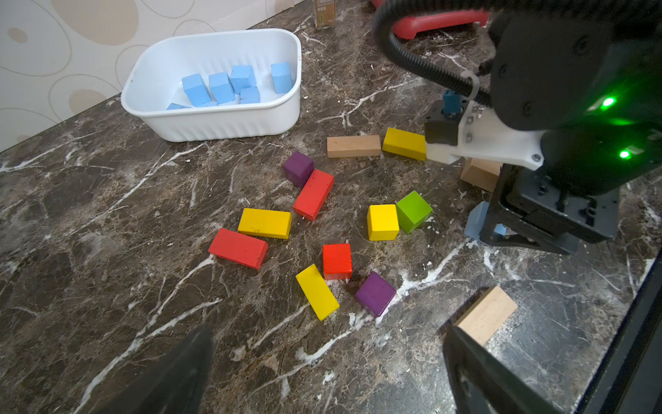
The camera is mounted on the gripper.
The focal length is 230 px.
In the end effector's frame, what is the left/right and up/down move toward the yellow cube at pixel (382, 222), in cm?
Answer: right by 5.9; down by 4.2
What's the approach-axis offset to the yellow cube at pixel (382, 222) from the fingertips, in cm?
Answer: 15.8
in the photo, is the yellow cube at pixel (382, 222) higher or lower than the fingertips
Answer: higher
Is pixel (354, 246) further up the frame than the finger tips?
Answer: yes
